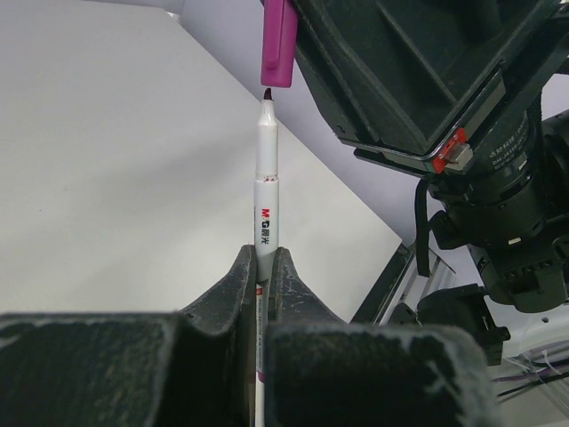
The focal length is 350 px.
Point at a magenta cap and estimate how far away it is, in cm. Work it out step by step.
Location: (281, 20)
Opposite edges: (263, 42), (294, 44)
Apparent size = √((294 − 263)² + (44 − 42)²) = 31 px
Physical size ≈ 1.0 cm
Depth = focal length × physical size ÷ apparent size = 350 × 1.0 ÷ 31 = 11.3 cm
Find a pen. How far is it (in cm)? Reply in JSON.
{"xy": [268, 128], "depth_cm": 12.7}
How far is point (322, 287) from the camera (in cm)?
47.5
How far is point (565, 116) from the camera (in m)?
0.191
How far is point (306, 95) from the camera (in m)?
0.675
